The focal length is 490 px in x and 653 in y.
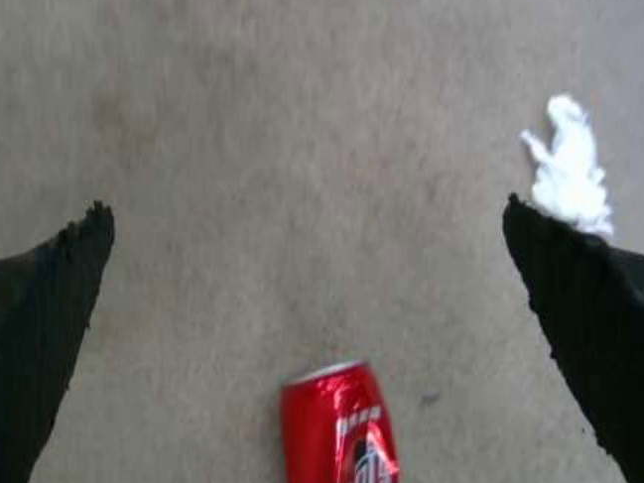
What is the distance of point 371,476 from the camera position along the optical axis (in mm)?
267

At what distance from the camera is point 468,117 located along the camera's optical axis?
1.419ft

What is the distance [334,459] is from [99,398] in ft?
0.411

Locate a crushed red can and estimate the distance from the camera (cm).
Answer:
(340,453), 25.4 cm

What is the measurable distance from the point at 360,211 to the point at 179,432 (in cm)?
16.5

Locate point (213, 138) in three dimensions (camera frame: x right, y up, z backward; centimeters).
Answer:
(-6.8, 4.9, -29.8)

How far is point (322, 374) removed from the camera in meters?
0.258

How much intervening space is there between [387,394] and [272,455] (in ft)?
0.277

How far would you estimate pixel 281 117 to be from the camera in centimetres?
32.8

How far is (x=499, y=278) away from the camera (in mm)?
404

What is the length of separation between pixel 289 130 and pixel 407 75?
0.127 m

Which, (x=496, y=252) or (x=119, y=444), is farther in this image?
(x=496, y=252)

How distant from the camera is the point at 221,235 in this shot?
29.0 centimetres

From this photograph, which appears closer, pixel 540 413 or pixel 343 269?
pixel 343 269

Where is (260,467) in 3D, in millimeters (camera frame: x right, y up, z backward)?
(-36, -99, -282)

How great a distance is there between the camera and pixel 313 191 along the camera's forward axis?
328mm

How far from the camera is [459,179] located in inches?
16.05

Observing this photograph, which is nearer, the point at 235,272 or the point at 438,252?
the point at 235,272
